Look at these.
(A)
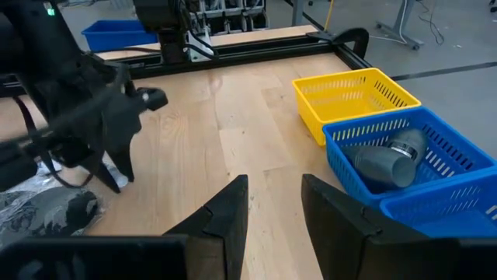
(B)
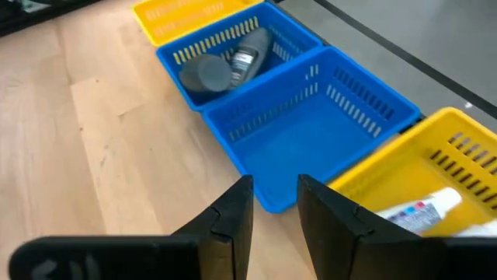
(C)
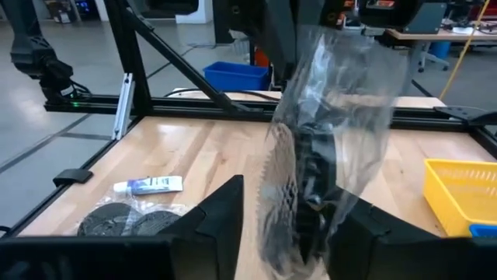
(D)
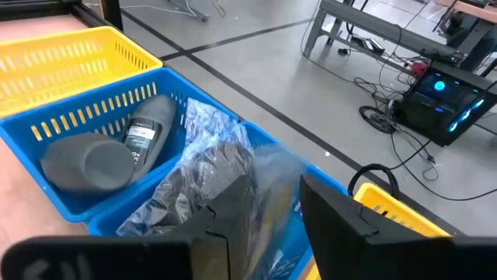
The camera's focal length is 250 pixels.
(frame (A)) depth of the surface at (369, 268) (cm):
5.6
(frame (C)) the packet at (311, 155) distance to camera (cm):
7.5
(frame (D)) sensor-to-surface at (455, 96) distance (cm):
175.6
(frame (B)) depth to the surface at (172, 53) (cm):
29.0
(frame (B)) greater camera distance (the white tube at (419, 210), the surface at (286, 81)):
surface at (286, 81)
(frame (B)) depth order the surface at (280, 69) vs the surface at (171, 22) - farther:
surface at (171, 22)
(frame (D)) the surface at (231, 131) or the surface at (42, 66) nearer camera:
surface at (231, 131)
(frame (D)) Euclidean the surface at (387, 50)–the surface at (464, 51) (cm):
65.1
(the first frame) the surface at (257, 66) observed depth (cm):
55.2
